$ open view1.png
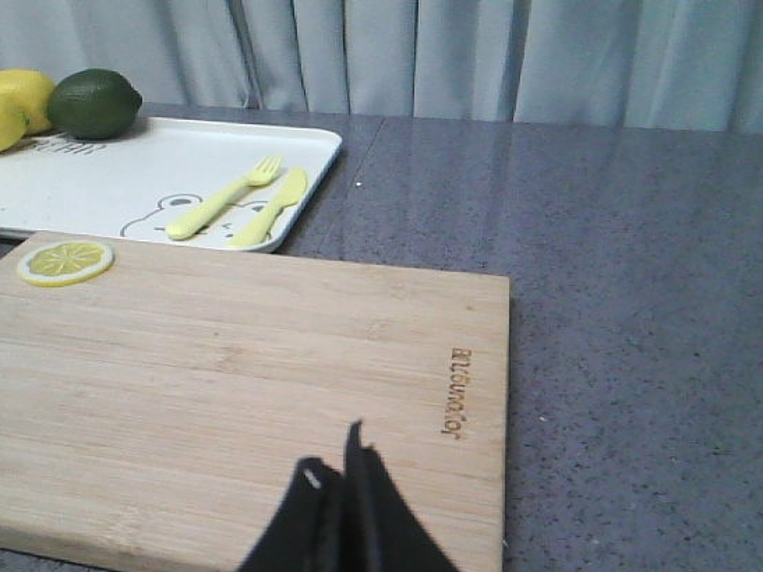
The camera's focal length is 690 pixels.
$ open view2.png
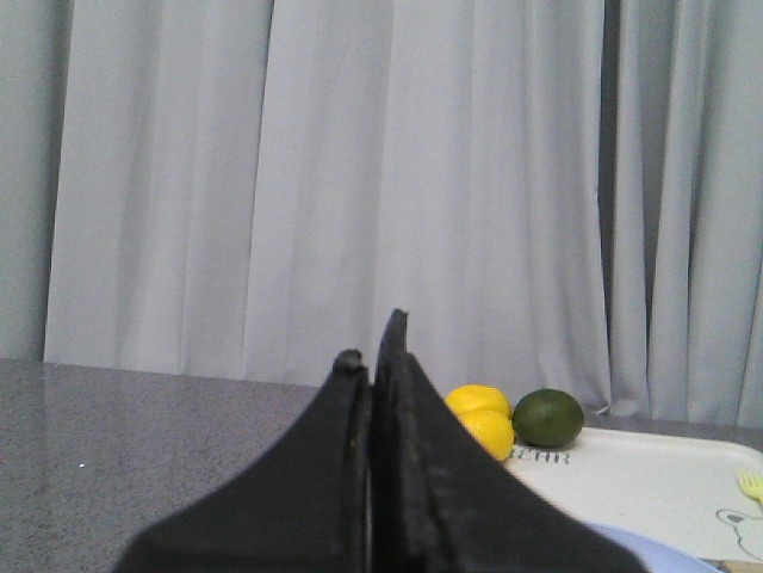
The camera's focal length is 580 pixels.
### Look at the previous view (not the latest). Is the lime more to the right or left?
Left.

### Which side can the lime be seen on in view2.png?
Right.

